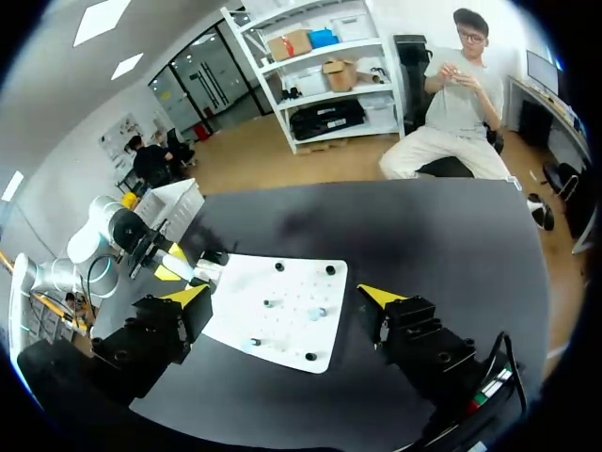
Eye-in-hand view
The depth of pixel (232,65) is 2.76 m.
Of pixel (377,258) and pixel (350,152), the one nearer the lens is pixel (377,258).
From the viewpoint of this photo, pixel (149,132) is 3.20 m away.
